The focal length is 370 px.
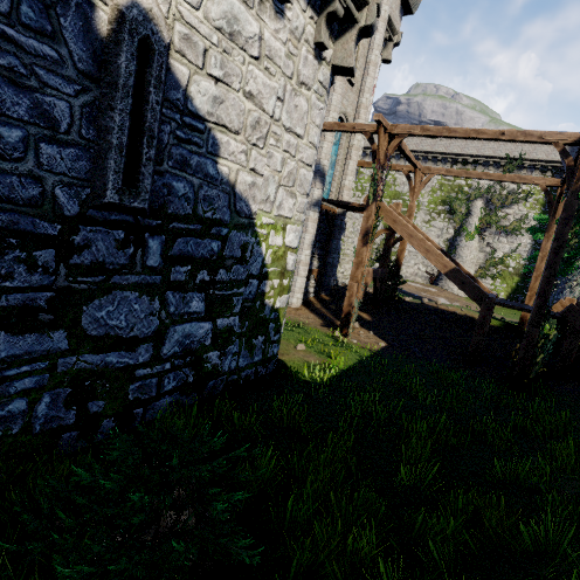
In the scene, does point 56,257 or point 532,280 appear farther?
point 532,280

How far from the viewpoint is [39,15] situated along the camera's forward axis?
3770 mm

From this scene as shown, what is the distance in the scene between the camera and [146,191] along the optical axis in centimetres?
504

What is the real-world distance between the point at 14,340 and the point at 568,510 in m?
7.66

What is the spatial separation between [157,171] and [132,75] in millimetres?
1143

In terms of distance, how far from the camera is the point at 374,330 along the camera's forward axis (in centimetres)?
1562

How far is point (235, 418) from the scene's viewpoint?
6.46m

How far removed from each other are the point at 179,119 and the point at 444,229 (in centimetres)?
3775

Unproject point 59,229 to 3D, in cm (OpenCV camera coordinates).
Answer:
(-258, -67, 437)

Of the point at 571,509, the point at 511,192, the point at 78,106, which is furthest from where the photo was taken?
the point at 511,192

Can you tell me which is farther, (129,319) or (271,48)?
(271,48)

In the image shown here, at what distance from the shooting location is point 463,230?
120ft

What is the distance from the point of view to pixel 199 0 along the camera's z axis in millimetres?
5166

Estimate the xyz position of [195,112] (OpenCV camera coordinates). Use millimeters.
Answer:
(-1346, -2560, 5552)

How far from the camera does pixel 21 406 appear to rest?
4.49 metres

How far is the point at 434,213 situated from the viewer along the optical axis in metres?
38.9

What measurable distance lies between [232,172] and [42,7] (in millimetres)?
3107

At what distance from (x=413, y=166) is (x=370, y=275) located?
576 cm

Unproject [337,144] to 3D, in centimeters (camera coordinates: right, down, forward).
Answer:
(233, -701, 1810)

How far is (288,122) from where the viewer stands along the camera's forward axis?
7.44 metres

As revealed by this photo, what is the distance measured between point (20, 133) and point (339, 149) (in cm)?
1619

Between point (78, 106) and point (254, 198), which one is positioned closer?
point (78, 106)

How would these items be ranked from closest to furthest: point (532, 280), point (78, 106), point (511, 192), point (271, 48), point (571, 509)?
point (78, 106) → point (571, 509) → point (271, 48) → point (532, 280) → point (511, 192)
